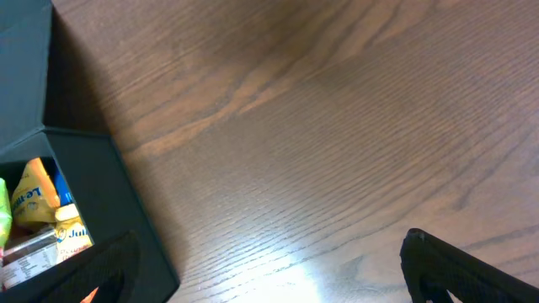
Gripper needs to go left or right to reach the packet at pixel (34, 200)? left
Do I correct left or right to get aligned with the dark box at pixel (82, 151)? left
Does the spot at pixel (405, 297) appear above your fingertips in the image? no
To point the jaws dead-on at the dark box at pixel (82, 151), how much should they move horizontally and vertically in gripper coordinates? left by 17 centimetres, down by 3 centimetres
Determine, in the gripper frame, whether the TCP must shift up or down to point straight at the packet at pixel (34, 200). down
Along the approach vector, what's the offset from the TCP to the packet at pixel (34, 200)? 14 centimetres
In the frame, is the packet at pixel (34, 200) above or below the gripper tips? above
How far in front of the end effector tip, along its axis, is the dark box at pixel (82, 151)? 15 centimetres
